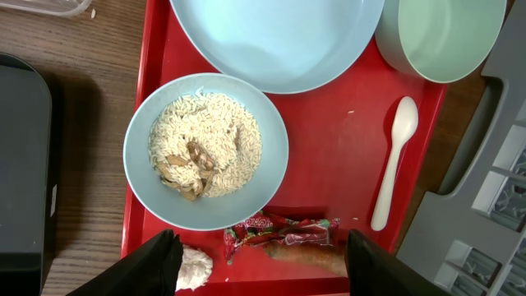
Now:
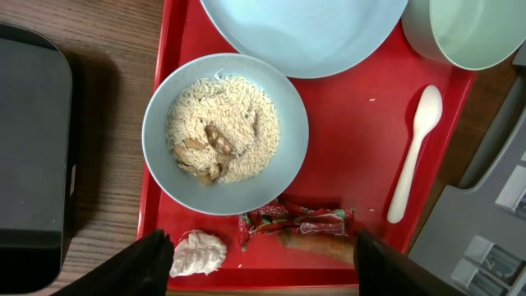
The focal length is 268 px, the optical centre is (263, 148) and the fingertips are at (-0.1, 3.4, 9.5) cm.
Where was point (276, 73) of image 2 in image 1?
[255, 90]
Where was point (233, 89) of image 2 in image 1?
[215, 105]
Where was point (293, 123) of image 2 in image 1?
[274, 137]
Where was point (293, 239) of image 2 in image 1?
[279, 251]
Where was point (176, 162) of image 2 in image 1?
[159, 178]
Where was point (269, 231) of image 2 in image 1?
[254, 243]
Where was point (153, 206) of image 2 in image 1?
[137, 223]
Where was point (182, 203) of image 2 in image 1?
[166, 220]
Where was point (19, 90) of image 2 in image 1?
out of view
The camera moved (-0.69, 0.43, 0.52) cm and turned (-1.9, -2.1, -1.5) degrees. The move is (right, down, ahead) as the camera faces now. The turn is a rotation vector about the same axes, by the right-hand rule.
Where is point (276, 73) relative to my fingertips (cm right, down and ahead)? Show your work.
Match in image 1: (255, 90)
Lens distortion: small
Corrected for the turn = (255, 90) rotated by (1.9, 2.1, 1.5) degrees = (266, 81)
Shift in x = 266 - 276 = -10 px
Pixels from centre = 266 - 263 = 3 px
Depth = (focal length * move right - pixels from centre * move ahead) / shift = (268 * (-0.69) - 3 * 0.52) / (-10) = (-184.92 - 1.56) / (-10) = -186.48 / (-10) = 18.6 cm
Right of the camera = (x - centre x) * depth / focal length = (276 - 263) * 18.6 / 268 = 0.9 cm
Down from the camera = (y - centre y) * depth / focal length = (73 - 148) * 18.6 / 268 = -5.2 cm
Offset = (right, down, depth) - fingertips = (0.9, -5.2, 18.6) - (-0.1, 3.4, 9.5) = (1.0, -8.6, 9.1) cm
Would closing now pinch that exact spot? no
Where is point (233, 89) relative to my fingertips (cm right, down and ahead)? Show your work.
Match in image 1: (215, 105)
Lens distortion: small
Corrected for the turn = (215, 105) rotated by (1.9, 2.1, 1.5) degrees = (226, 95)
Shift in x = 226 - 233 = -7 px, too small to triangulate
Depth by eye ≈ 21.9 cm
Right of the camera = (x - centre x) * depth / focal length = (233 - 263) * 21.9 / 268 = -2.5 cm
Down from the camera = (y - centre y) * depth / focal length = (89 - 148) * 21.9 / 268 = -4.8 cm
Offset = (right, down, depth) - fingertips = (-2.5, -4.8, 21.9) - (-0.1, 3.4, 9.5) = (-2.4, -8.2, 12.4) cm
Would closing now pinch that exact spot? no
